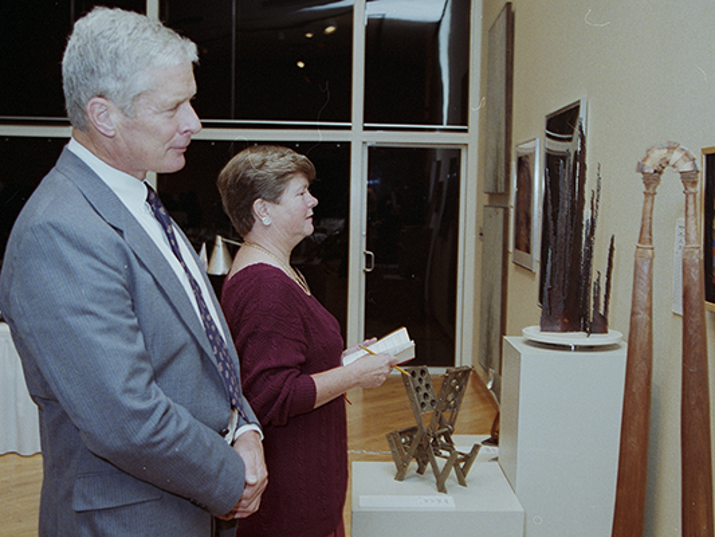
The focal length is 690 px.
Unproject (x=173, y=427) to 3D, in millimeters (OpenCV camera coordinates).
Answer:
(-296, 256, 1112)

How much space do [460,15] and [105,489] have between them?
6076mm

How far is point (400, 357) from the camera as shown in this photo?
6.42 feet

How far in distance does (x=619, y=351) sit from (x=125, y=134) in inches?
57.1

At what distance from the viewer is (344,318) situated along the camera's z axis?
21.6 ft

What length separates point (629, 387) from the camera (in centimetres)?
168

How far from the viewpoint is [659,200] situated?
84.5 inches

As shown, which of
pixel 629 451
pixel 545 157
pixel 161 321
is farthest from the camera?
pixel 545 157

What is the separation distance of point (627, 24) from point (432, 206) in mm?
3964

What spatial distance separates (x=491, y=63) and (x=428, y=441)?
4348 mm

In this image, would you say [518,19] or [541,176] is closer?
[541,176]

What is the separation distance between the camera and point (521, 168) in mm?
4582

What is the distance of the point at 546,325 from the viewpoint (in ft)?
6.66

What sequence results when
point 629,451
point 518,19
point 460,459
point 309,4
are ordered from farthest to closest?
point 309,4, point 518,19, point 460,459, point 629,451

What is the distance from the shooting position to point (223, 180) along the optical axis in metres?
1.87

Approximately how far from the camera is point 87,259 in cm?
106

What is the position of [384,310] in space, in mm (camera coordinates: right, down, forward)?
(258, 406, 6603)

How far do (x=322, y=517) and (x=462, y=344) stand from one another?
491cm

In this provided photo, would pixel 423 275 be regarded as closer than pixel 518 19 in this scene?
No

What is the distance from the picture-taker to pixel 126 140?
3.85ft

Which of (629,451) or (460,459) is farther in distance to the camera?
(460,459)

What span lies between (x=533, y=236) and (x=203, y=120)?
3.62 m

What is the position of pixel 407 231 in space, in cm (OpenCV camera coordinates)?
(47, -35, 655)
